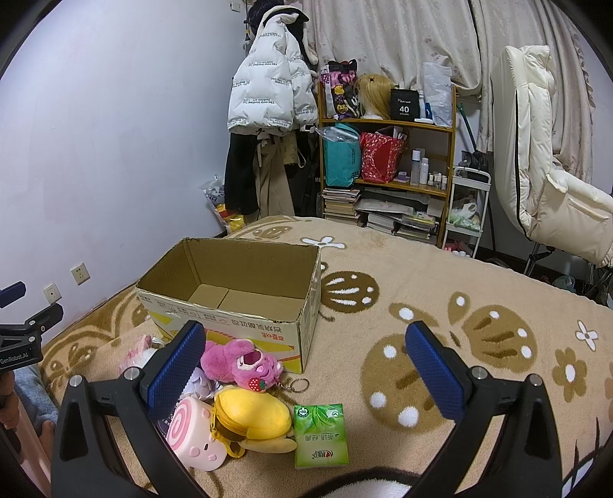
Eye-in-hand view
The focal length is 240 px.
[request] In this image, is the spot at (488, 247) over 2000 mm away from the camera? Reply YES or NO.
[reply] NO
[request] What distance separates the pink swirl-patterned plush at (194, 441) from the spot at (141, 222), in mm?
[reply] About 1203 mm, straight-line.
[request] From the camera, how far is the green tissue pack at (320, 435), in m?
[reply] Close to 0.188 m.
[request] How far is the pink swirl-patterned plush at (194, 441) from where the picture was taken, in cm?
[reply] Around 15.3 cm.
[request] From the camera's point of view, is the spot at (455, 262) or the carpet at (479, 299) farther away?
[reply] That's the spot at (455, 262).
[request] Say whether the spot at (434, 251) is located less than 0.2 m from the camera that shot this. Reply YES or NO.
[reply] NO
